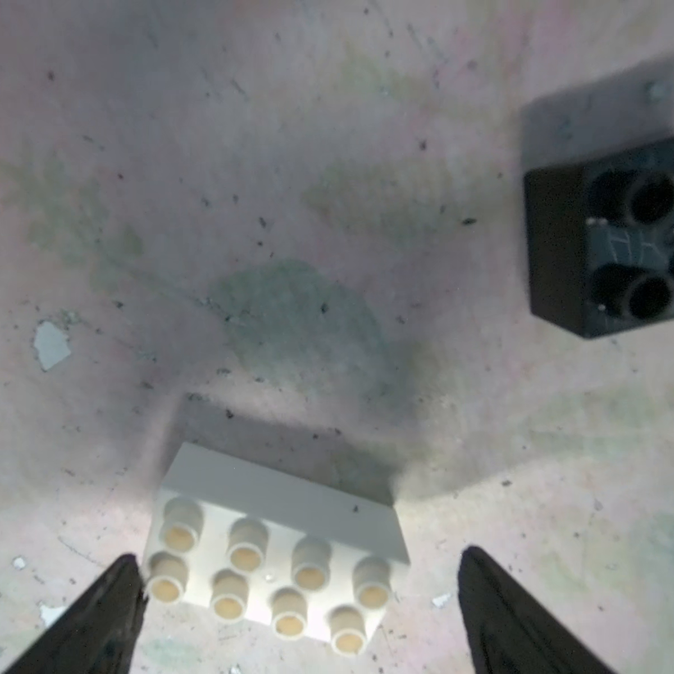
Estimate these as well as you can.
**Question:** Range to the white oblong lego brick @ x=274, y=555?
**Answer:** approximately 3.6 inches

**Question:** How much distance lies between the white oblong lego brick @ x=274, y=555 and the black square brick @ x=647, y=228, point to point?
**Answer:** approximately 3.9 inches

**Question:** I'd like the real length of the white oblong lego brick @ x=274, y=555, please.
**Answer:** approximately 2.3 inches

**Question:** Give the depth of the black square brick @ x=647, y=228 relative to the camera.
**Answer:** approximately 2.7 inches

